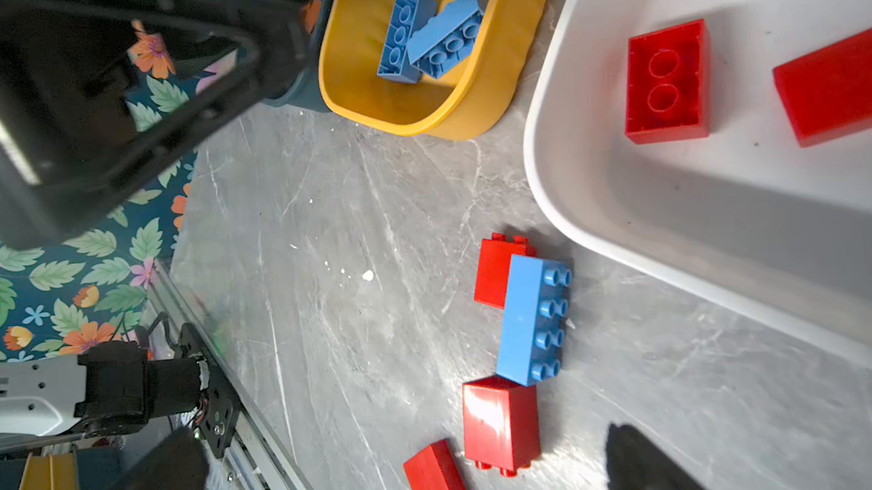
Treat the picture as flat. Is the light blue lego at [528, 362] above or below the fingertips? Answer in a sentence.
In the picture, the light blue lego at [528, 362] is above the fingertips.
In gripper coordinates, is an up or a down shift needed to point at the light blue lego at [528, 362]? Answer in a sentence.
For pointing at the light blue lego at [528, 362], the required vertical shift in the tool frame is down.
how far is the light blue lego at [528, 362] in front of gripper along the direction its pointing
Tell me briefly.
10.3 cm or so.
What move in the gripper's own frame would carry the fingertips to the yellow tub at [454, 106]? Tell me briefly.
Looks like 3.4 cm right, 3.3 cm up and 17.7 cm forward.
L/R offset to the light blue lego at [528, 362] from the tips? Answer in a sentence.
My estimate is 7.1 cm right.
